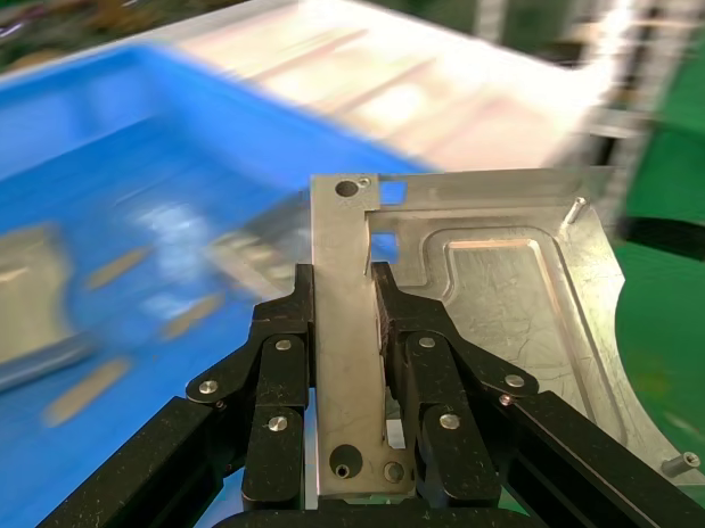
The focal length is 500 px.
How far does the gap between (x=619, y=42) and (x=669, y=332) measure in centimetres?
35.7

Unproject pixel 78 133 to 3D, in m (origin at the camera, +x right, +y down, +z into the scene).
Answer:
(-0.247, -0.118, 0.425)

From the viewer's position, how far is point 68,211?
0.361 m

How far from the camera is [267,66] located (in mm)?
608

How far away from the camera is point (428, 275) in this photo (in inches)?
7.12

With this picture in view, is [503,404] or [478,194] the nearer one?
[503,404]

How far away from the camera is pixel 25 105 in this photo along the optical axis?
0.384m

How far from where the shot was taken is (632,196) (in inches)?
47.18

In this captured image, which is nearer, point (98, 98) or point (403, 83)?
point (98, 98)

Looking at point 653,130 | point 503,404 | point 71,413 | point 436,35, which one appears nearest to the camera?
point 503,404

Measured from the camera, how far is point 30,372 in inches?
9.96

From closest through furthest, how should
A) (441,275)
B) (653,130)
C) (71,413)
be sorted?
(441,275)
(71,413)
(653,130)

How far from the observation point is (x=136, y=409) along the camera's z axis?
0.814 ft

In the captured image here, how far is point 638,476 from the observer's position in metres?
0.087

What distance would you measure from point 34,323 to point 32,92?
219mm

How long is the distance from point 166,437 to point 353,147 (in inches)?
10.57

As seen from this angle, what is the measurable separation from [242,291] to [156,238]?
8.5 cm

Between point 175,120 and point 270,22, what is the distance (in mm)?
334

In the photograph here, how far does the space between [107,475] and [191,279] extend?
0.813 ft

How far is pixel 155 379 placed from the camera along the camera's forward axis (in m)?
0.262

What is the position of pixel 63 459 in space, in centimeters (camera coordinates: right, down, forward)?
(-13.9, 9.4, 22.5)

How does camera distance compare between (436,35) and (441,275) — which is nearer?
(441,275)

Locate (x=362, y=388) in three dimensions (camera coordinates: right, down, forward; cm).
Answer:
(0.3, 3.5, 14.1)
